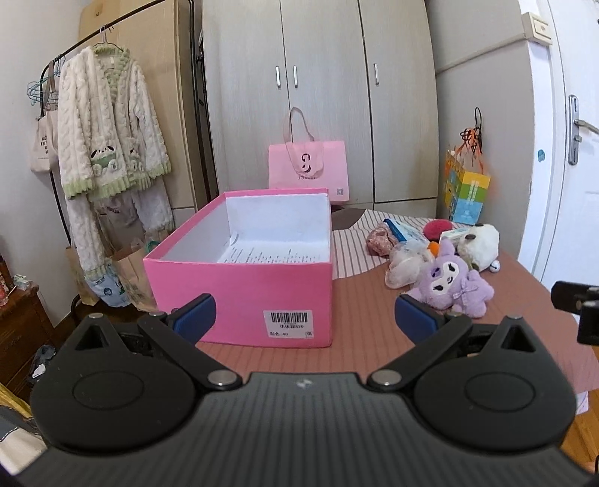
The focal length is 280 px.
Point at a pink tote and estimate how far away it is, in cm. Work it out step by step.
Pixel: (315, 163)
Edge pixels: (272, 145), (346, 161)
Apparent size = √((346 − 272)² + (161 − 145)²) = 76 px
Physical size ≈ 31.1 cm
Depth = focal length × physical size / apparent size = 280 × 31.1 / 76 = 114.6 cm
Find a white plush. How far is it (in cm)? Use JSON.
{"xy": [479, 245], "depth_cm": 38.9}
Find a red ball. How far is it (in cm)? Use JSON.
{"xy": [433, 229], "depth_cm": 51.6}
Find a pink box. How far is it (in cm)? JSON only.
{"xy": [258, 249], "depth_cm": 53.2}
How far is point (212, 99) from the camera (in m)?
1.073
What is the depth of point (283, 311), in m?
0.274
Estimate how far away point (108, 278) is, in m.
1.096
